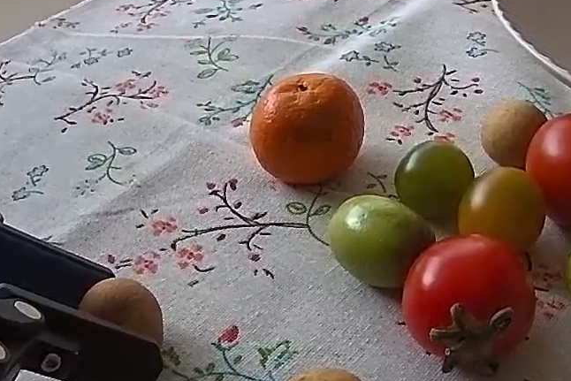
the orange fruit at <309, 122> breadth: 4.0 cm
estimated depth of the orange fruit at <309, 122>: 22.0 cm
